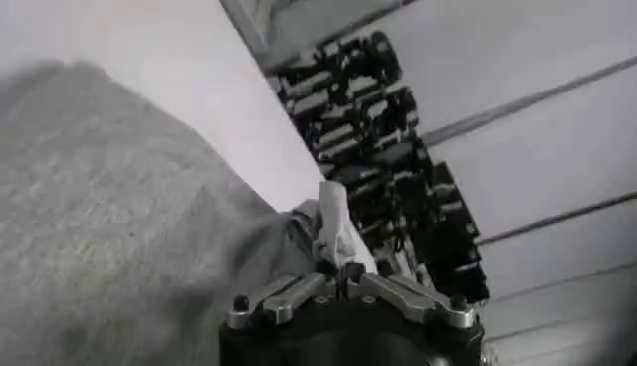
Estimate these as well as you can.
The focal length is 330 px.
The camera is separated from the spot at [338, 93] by 104.5 centimetres.
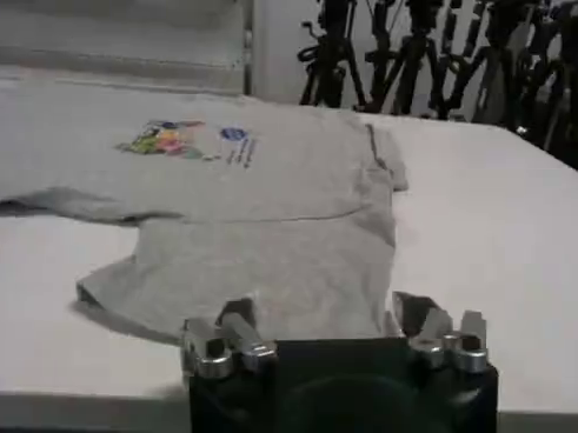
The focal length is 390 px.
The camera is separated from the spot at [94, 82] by 102.0 centimetres.
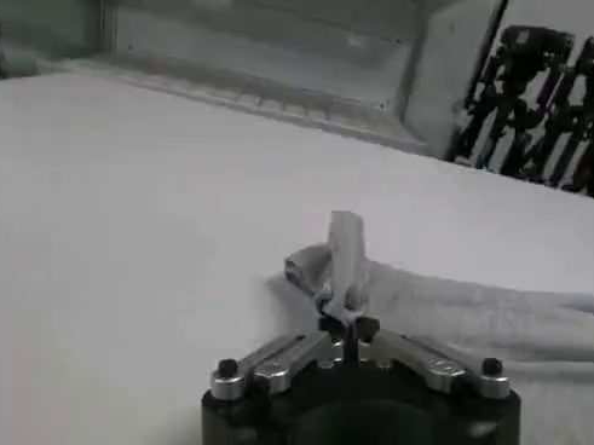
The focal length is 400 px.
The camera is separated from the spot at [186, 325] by 20.9 centimetres.
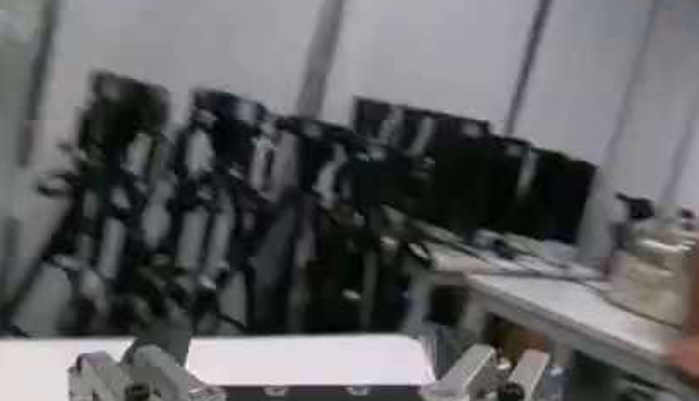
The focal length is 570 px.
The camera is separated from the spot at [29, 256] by 120.5 centimetres.
